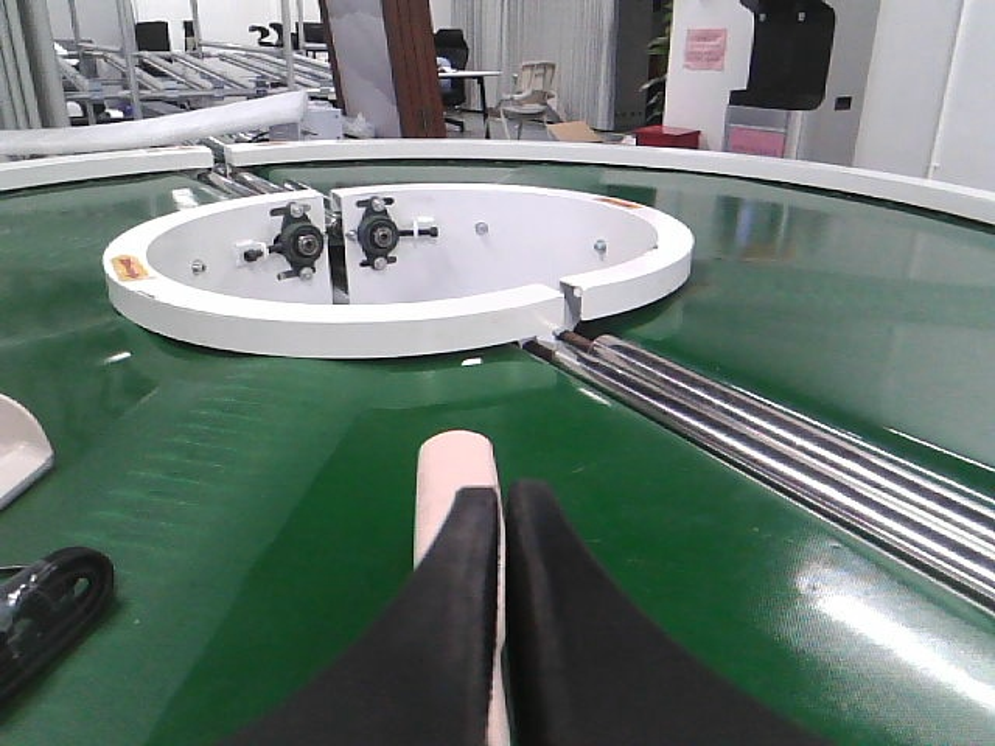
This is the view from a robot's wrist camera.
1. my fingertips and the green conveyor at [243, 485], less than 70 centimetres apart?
yes
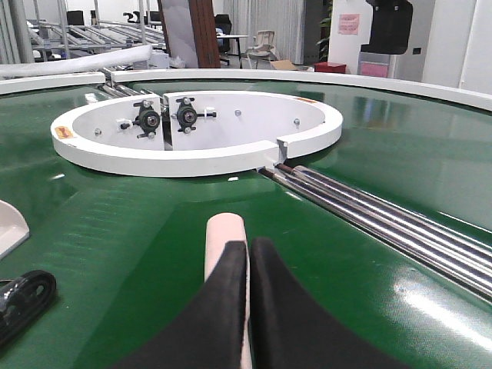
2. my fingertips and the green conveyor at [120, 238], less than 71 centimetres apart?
yes
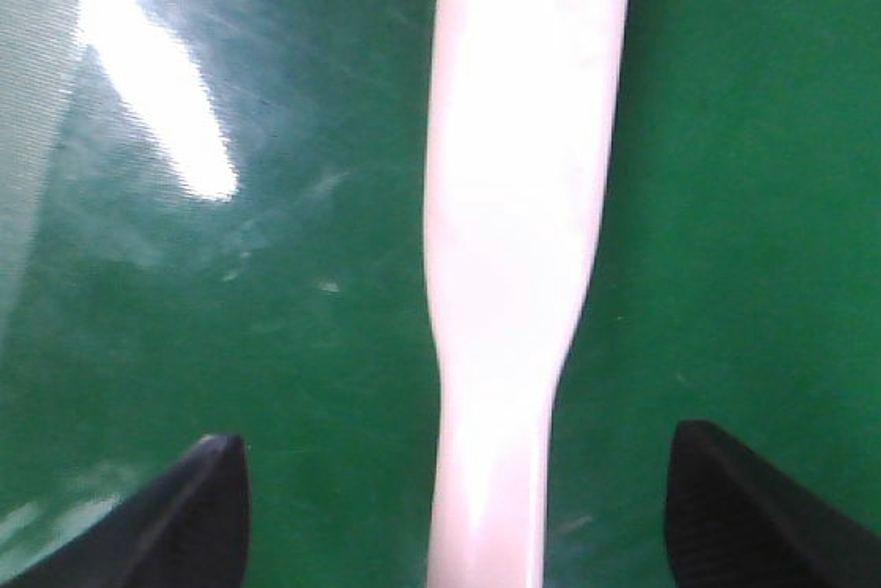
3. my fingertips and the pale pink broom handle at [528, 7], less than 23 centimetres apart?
yes
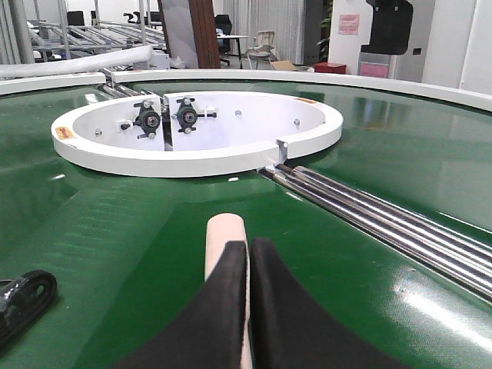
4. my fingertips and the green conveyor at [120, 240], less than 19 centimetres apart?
no
